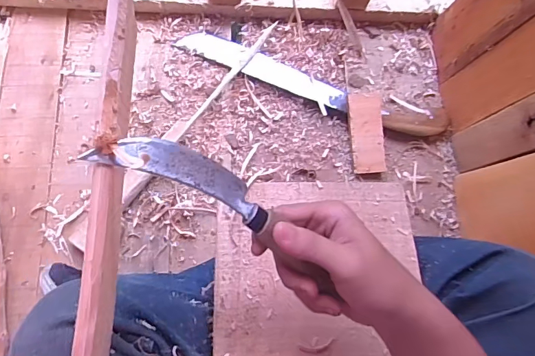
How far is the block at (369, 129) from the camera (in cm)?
60.4
